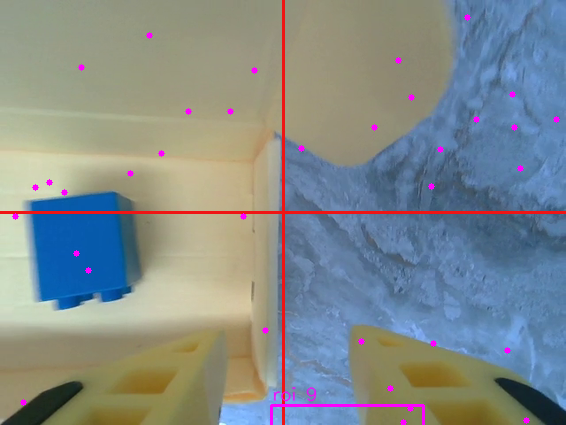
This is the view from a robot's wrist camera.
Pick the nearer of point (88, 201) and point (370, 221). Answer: point (88, 201)
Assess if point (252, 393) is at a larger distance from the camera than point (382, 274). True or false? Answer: false
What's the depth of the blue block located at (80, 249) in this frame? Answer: 13.3 cm
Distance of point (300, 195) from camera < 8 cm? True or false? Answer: false
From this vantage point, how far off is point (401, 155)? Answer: 20.1 cm
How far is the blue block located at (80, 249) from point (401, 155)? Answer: 16.9 cm
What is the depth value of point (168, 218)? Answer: 17.0 cm
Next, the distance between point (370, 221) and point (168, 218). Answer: 10.8 cm
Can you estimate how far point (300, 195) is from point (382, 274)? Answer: 6.4 cm
